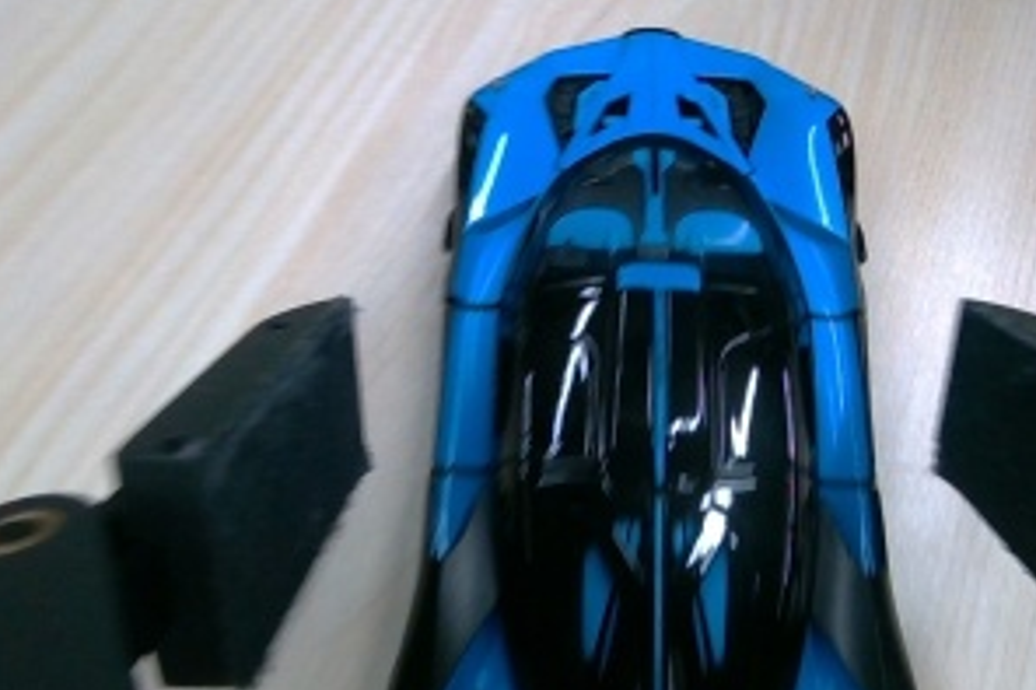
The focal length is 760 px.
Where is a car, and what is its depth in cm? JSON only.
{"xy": [652, 576], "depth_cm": 9.1}
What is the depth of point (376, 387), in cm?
13.7
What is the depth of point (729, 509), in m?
0.094
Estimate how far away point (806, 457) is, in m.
0.099
